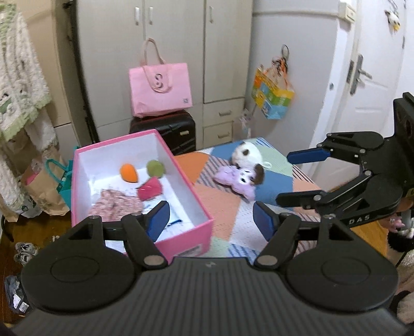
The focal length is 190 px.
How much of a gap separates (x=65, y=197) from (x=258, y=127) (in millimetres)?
1303

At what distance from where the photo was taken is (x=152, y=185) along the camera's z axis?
1.299ft

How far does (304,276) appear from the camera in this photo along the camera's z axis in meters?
0.048

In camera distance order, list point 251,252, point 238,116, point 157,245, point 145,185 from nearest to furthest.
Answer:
point 157,245 → point 251,252 → point 145,185 → point 238,116

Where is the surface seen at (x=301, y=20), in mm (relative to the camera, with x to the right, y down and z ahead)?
(472, -711, 707)

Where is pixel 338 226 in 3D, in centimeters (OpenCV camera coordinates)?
(6.3, 3.3, 7.5)

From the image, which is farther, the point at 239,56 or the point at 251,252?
the point at 239,56

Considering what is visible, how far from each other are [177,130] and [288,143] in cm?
64.5

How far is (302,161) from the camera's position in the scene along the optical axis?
0.232 metres

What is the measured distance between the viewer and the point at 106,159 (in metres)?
0.420

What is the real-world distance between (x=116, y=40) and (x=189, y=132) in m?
0.645

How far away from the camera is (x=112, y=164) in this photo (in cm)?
43.6

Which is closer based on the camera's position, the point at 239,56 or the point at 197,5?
the point at 197,5

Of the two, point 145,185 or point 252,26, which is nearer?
point 145,185

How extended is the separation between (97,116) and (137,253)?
3.633 feet

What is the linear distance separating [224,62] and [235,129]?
52.4cm

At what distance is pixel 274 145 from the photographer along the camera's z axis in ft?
4.002

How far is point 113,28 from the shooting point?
2.343ft

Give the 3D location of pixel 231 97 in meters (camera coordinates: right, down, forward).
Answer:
(0.159, -0.439, 1.320)

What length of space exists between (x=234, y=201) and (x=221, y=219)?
5.8 cm

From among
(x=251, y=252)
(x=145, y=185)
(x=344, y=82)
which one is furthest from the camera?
(x=344, y=82)

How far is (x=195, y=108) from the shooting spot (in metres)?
1.238

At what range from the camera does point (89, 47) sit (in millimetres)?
710
